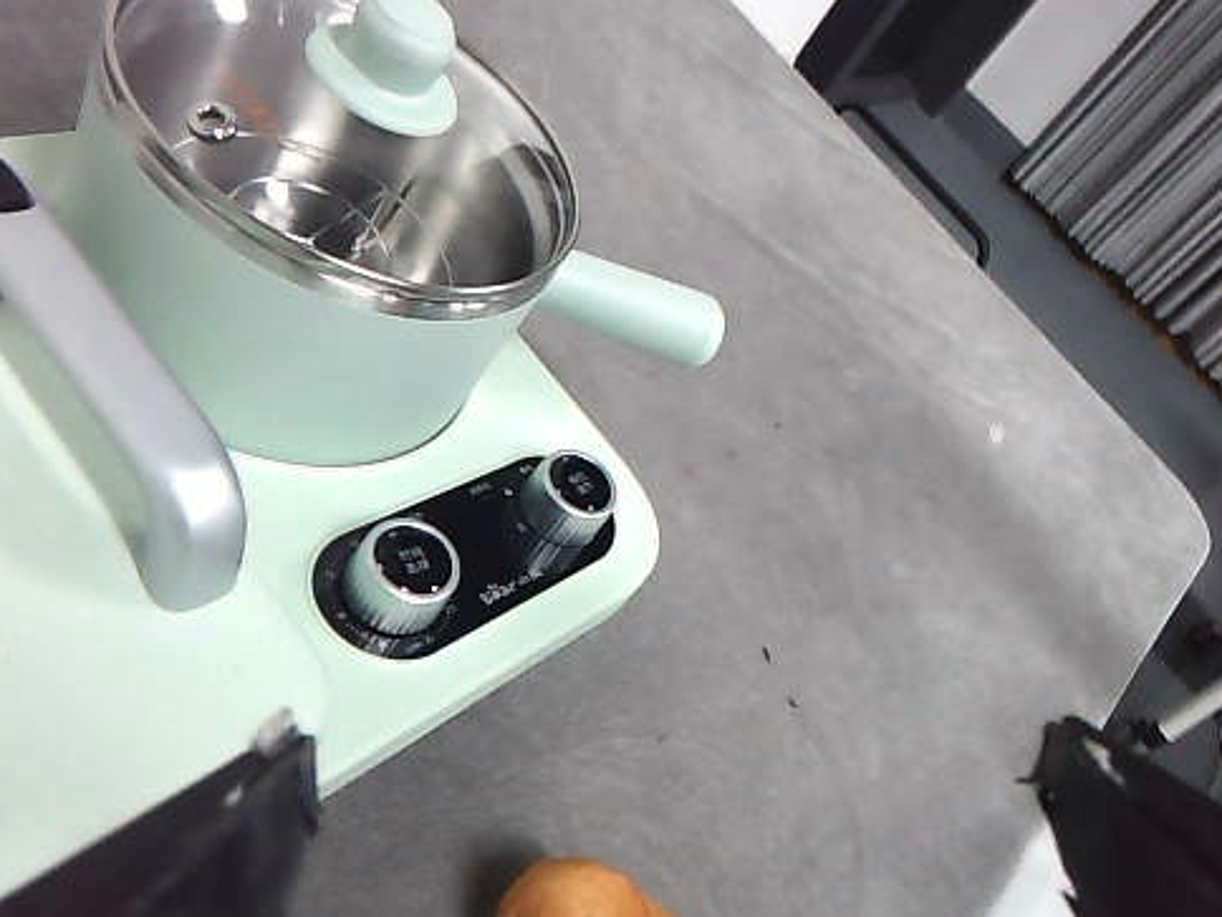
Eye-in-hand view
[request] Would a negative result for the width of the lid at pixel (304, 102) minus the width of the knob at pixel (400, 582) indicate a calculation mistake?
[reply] yes
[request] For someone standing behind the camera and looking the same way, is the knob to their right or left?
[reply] left
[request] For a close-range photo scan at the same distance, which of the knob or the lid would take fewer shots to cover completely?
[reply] the knob
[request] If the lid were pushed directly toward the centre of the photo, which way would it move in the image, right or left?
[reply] right
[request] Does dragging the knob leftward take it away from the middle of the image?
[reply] yes
